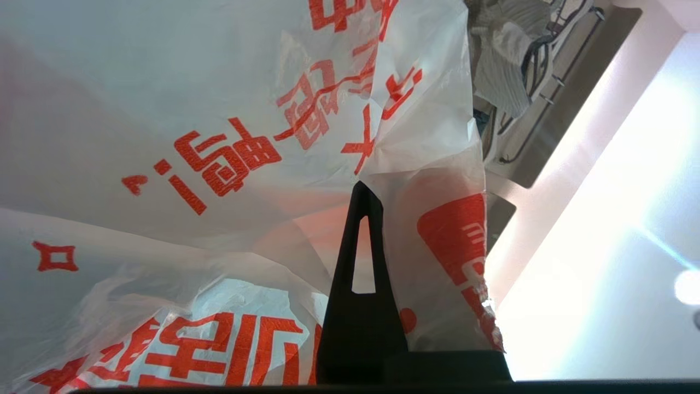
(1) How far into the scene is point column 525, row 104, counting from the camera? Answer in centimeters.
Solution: About 100.0 cm from the camera.
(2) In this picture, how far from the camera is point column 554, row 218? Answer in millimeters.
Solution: Close to 1314 mm.
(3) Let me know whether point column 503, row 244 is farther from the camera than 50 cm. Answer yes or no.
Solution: Yes
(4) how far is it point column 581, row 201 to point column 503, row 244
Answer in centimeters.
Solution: ~31.9 cm
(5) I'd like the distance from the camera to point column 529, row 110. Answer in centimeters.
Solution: Somewhere near 108.8 cm.
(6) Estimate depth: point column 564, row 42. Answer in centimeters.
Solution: Close to 105.1 cm.
